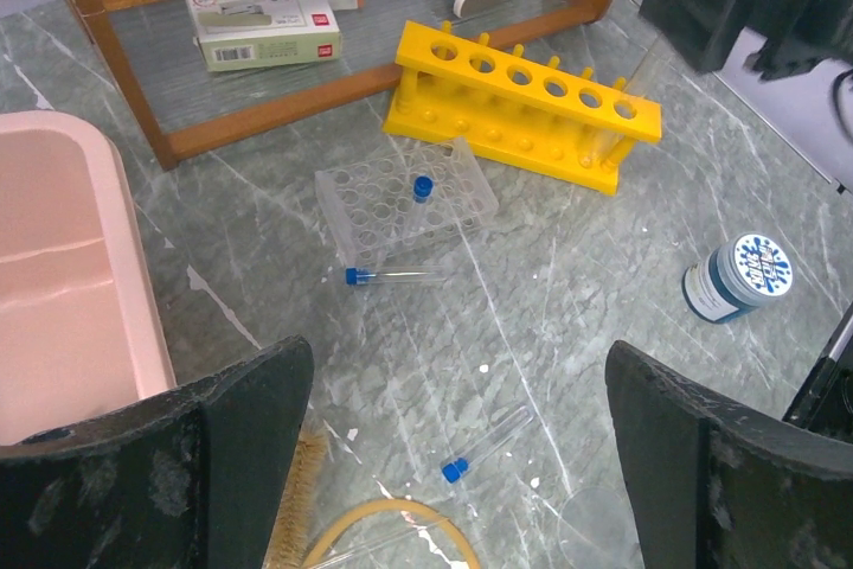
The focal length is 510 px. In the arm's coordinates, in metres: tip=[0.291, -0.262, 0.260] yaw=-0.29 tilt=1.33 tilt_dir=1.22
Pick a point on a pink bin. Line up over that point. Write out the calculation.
Pink bin: pixel (72, 358)
Where the gripper would land: (384, 451)
Error right in the picture ≈ -0.211 m
Error up in the picture ≈ 0.048 m
Picture right, in the arm's axes = (cos(yaw), sin(yaw)) = (cos(-0.29), sin(-0.29)) = (0.958, -0.286)
Picture up, in the arm's axes = (-sin(yaw), cos(yaw)) = (0.286, 0.958)
Move = error right × picture right + error up × picture up = -0.211 × (0.958, -0.286) + 0.048 × (0.286, 0.958) = (-0.188, 0.106) m
Target = tip + move = (0.291, -0.262) + (-0.188, 0.106) = (0.103, -0.156) m
Length of the move = √((-0.188)² + 0.106²) = 0.216 m
Lined up before the move (within 0.02 m)? 0.216 ≥ 0.02, so no
